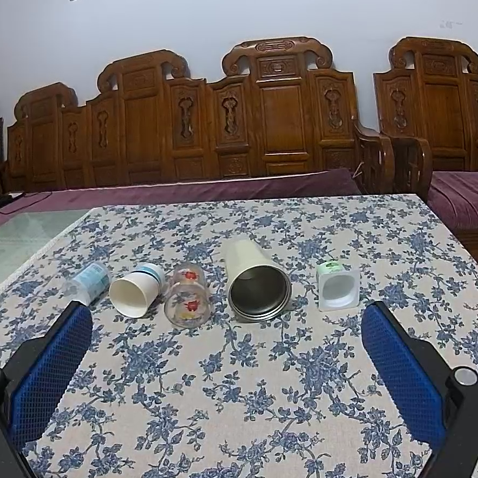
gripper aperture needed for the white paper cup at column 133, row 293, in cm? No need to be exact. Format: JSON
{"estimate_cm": 6}

